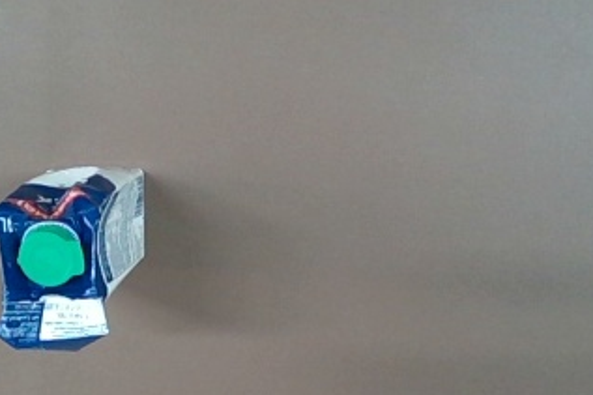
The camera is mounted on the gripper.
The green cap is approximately 35 mm in width.
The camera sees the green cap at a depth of 374 mm.
